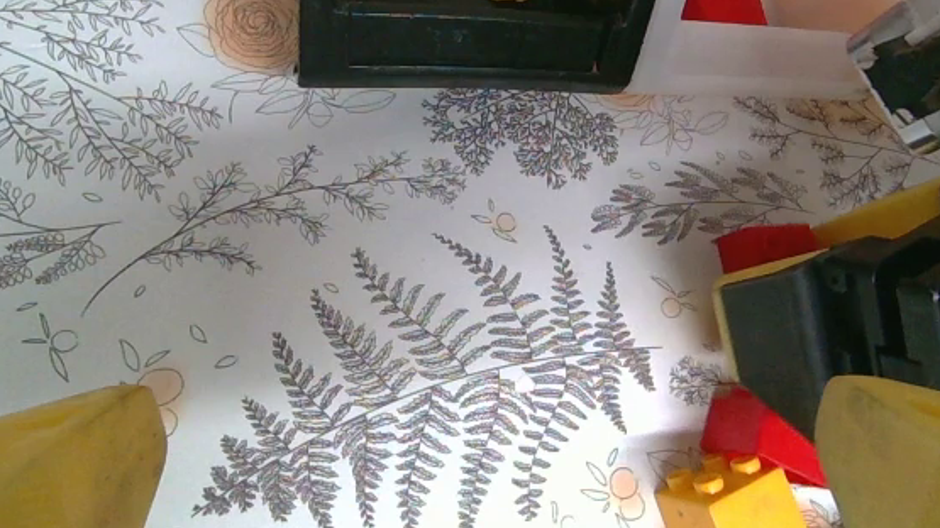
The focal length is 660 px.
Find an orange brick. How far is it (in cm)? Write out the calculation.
Location: (734, 527)
Edges: (661, 516), (801, 516)
Size in the image = 801 - 661 = 140 px
Physical size: about 4.5 cm
Distance = focal length * physical size / size in the image = 660 * 4.5 / 140 = 21.2 cm
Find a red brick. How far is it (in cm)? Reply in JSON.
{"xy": [759, 432], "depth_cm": 21.9}
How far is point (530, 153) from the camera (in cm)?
25.9
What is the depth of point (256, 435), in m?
0.199
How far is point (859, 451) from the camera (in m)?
0.085
